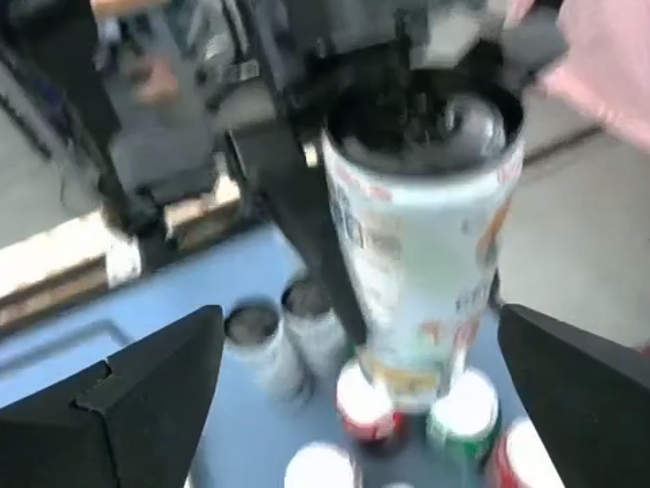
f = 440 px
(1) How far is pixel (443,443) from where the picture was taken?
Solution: 36.3 cm.
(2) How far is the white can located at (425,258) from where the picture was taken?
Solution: 13.0 cm.
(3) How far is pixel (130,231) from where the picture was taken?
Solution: 58.5 cm.
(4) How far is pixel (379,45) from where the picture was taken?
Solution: 16.4 cm.
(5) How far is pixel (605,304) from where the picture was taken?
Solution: 149.8 cm.
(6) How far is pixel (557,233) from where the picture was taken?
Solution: 174.8 cm.
